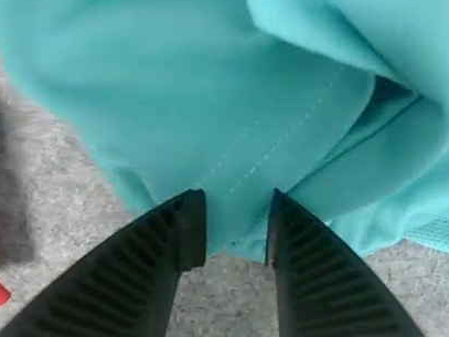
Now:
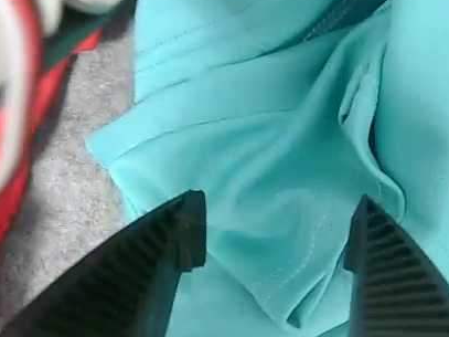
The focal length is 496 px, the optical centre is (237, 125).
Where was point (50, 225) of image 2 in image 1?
[25, 134]
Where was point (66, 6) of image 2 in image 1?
moved
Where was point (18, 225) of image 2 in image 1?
out of view
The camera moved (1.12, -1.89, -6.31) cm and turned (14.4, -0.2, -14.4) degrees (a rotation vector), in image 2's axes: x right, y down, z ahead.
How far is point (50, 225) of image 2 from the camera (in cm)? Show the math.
Match in image 1: (25, 134)
Lens distortion: small
Corrected for the turn = (25, 134) rotated by (-14.4, 0.2, 14.4) degrees = (11, 205)
Parallax in x = 11 - 50 = -39 px
Pixels from centre = 11 - 237 = -226 px
Depth = (focal length × move right - pixels from centre × move ahead) / parallax = (496 × 1.12 - (-226) × (-6.31)) / (-39) = (555.52 - 1426.06) / (-39) = -870.54 / (-39) = 22.3 cm
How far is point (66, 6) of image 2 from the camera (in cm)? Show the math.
Match in image 1: it moved, so can't triangulate
Depth ≈ 7.5 cm
